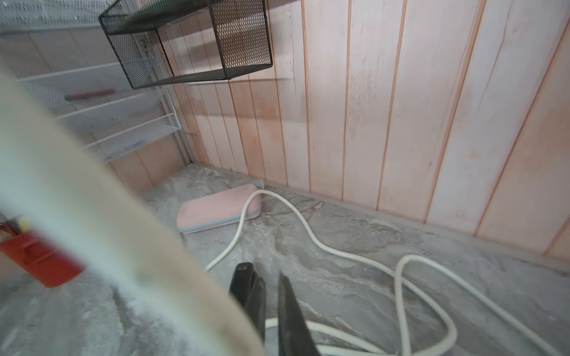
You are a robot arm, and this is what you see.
Q: Next: the spot at (148, 35) or the spot at (133, 180), which is closer to the camera?
A: The nearer one is the spot at (148, 35).
Q: What's the spatial distance between the spot at (365, 237) and the spot at (77, 55)?
A: 29 inches
Q: What distance is there between the spot at (41, 18) and the spot at (330, 274)?
A: 27 inches
Q: Estimate how far from the lens the spot at (365, 237) is.
A: It's about 13 inches away.
Q: How far back from the lens is the spot at (211, 247)?
A: 15 inches or so.
Q: The spot at (41, 18) is how far from the camera?
A: It's about 15 inches away.
Q: Could you work out the distance between the spot at (133, 180) and the spot at (211, 247)?
A: It's about 16 inches.
